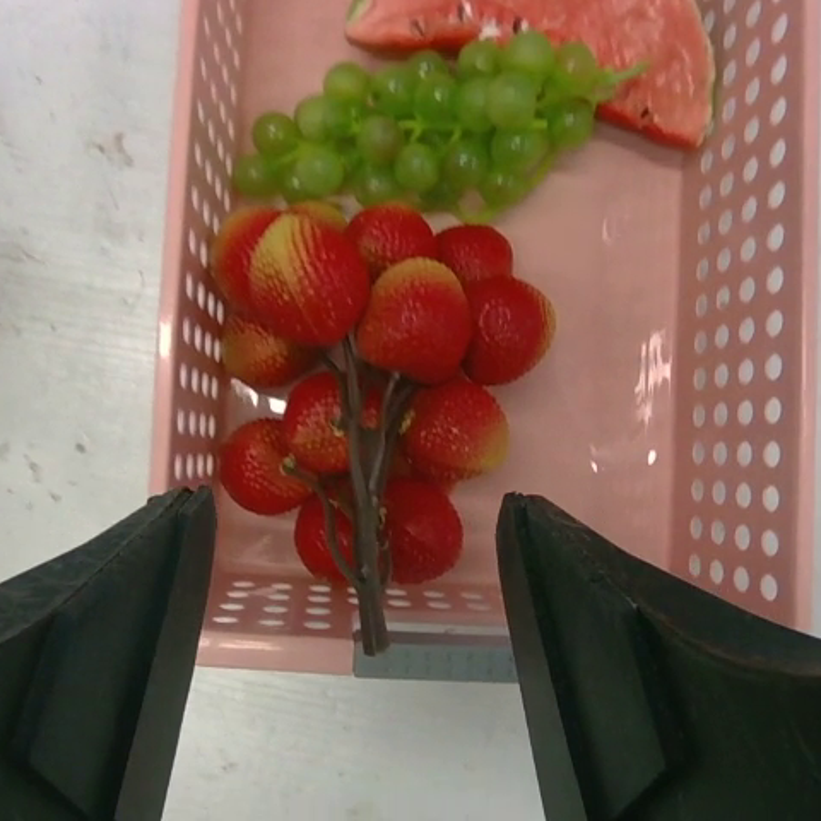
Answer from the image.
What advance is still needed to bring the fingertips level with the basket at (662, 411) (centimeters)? 12.1 centimeters.
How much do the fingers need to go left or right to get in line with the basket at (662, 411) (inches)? It comes to 5.1 inches to the right.
